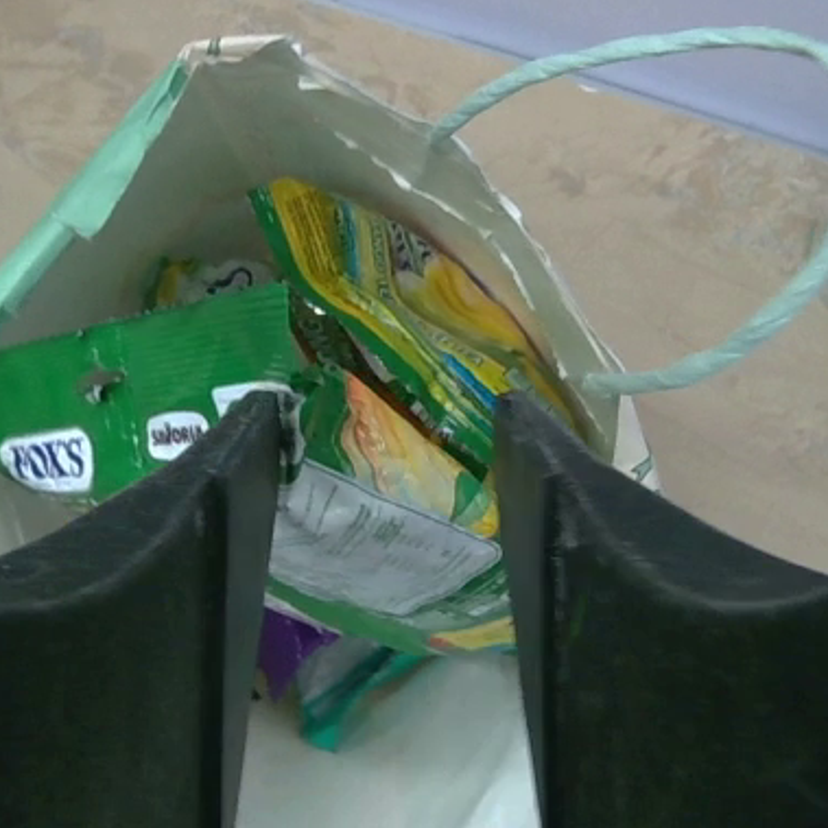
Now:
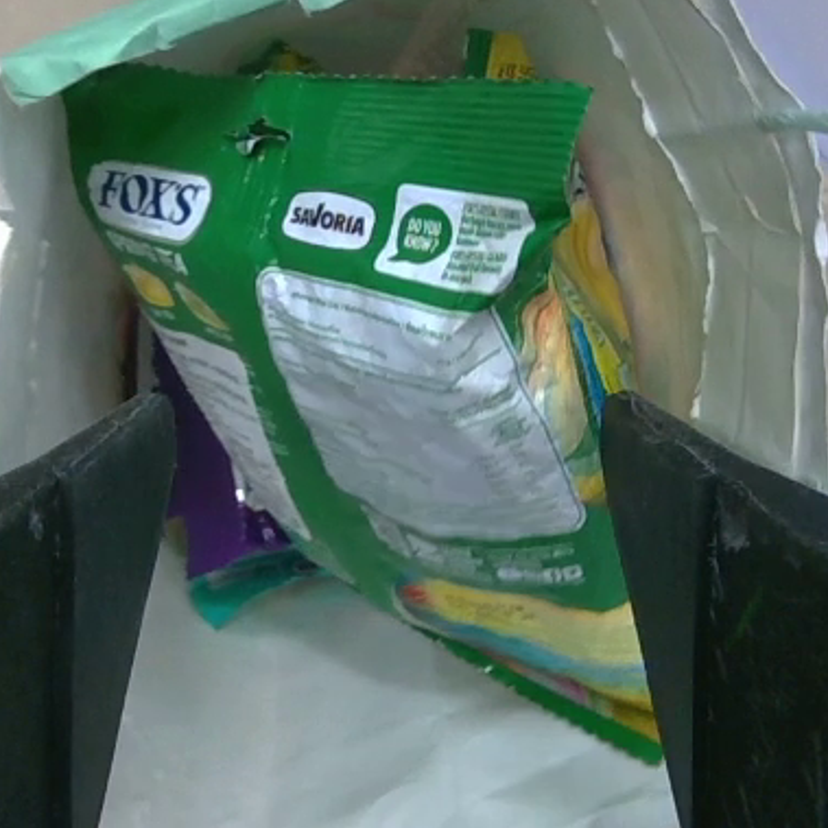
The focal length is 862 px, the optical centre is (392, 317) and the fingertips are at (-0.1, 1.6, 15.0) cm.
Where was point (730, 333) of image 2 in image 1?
[542, 301]
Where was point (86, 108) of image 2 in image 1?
out of view
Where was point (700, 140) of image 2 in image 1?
[430, 178]
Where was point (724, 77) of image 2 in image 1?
[398, 130]
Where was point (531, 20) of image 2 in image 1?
[304, 149]
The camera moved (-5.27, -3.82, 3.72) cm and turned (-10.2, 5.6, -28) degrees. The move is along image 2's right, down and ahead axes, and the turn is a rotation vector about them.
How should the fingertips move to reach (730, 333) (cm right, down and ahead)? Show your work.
Same point in image 1: (542, 301)
Lens distortion: small
Corrected for the turn = (542, 301) rotated by (10.2, -5.6, 28) degrees = (488, 205)
Parallax in x = 488 - 730 = -242 px
Pixels from centre = 488 - 392 = 96 px
Depth = (focal length * move right - pixels from centre * move ahead) / parallax = (862 * (-5.27) - 96 * 3.72) / (-242) = (-4542.74 - 357.12) / (-242) = -4899.86 / (-242) = 20.2 cm
Right of the camera = (x - centre x) * depth / focal length = (730 - 392) * 20.2 / 862 = 7.9 cm
Down from the camera = (y - centre y) * depth / focal length = (333 - 317) * 20.2 / 862 = 0.4 cm
From the fingertips = (right, down, depth) - fingertips = (7.9, 0.4, 20.2) - (-0.1, 1.6, 15.0) = (8.0, -1.2, 5.2) cm
Would closing now pinch that exact spot? no
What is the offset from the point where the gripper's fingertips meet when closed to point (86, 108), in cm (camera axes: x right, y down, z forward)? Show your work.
Same point in image 1: out of view, so can't triangulate
Depth by eye ~ 18.3 cm
Right of the camera = (x - centre x) * depth / focal length = (86 - 392) * 18.3 / 862 = -6.5 cm
Down from the camera = (y - centre y) * depth / focal length = (108 - 317) * 18.3 / 862 = -4.4 cm
From the fingertips = (right, down, depth) - fingertips = (-6.5, -4.4, 18.3) - (-0.1, 1.6, 15.0) = (-6.4, -6.0, 3.3) cm
Would closing now pinch that exact spot? no
